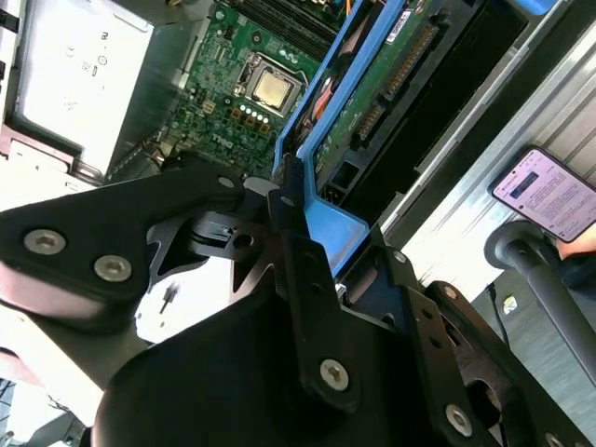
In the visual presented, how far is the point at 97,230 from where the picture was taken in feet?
0.238

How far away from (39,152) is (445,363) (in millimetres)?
333

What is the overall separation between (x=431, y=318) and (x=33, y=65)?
0.323m

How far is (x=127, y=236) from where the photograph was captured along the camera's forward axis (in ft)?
0.247

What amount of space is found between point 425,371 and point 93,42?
30.2 centimetres

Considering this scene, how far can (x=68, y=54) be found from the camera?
26.7 cm

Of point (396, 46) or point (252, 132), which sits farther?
point (252, 132)

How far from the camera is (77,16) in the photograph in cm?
25.5

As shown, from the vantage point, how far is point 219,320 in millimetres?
71

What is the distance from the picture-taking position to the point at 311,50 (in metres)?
0.388

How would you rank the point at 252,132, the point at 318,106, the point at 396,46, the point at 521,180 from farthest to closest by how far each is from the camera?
the point at 521,180, the point at 252,132, the point at 318,106, the point at 396,46

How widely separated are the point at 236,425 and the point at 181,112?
16.68 inches

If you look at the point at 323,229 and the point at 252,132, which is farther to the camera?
the point at 252,132

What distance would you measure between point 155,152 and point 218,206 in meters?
0.341

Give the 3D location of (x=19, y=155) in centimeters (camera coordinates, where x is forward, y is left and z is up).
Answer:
(29.4, 22.4, 5.3)

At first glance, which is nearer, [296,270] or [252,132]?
[296,270]

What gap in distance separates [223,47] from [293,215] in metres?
0.347

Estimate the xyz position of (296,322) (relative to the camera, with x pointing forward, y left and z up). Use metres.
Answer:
(0.070, 0.000, -0.019)

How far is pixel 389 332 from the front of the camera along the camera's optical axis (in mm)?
89

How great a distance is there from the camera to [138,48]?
10.45 inches

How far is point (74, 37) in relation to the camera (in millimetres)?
261

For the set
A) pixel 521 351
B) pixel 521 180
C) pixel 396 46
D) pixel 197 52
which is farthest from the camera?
pixel 521 351

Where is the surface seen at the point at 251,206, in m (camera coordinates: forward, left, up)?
(0.112, 0.014, 0.005)
